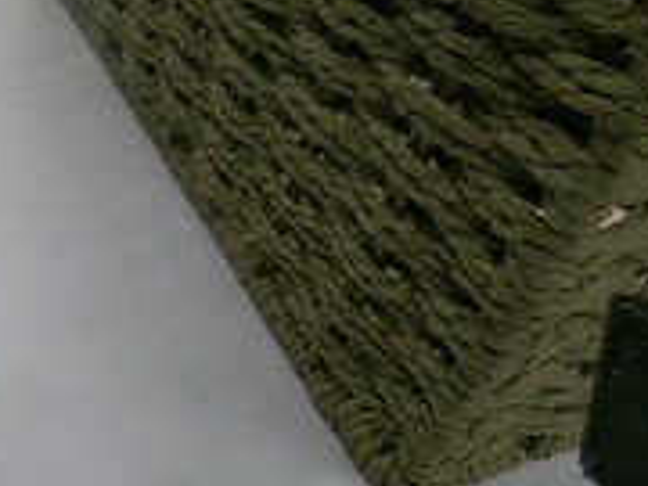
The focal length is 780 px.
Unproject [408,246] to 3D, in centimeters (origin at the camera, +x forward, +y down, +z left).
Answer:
(15.3, 0.1, -1.5)

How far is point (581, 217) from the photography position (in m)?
0.122

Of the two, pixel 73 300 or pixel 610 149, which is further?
pixel 73 300

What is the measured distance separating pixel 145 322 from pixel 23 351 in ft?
0.104

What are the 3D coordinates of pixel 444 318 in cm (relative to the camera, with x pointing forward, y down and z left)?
(14.8, 1.4, -2.1)

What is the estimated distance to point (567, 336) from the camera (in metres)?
0.148

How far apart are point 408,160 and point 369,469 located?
0.066m

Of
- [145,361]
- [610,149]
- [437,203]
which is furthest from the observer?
[145,361]

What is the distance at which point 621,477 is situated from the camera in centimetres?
10.3

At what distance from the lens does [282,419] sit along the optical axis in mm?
177

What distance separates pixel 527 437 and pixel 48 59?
0.687 ft

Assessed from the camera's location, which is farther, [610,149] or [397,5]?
[397,5]

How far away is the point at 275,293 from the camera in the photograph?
197mm

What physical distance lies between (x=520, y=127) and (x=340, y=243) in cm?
5.2

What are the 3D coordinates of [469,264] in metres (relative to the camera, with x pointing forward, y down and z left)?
(0.140, 0.004, -0.024)

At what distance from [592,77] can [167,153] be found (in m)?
0.150

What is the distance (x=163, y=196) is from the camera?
232 millimetres

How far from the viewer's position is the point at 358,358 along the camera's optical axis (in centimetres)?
17.3

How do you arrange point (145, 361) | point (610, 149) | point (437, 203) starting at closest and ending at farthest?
point (610, 149) < point (437, 203) < point (145, 361)

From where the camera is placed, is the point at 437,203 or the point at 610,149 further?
the point at 437,203

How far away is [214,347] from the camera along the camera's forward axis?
0.623 ft

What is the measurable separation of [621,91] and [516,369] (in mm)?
53

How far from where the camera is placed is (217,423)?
0.172m
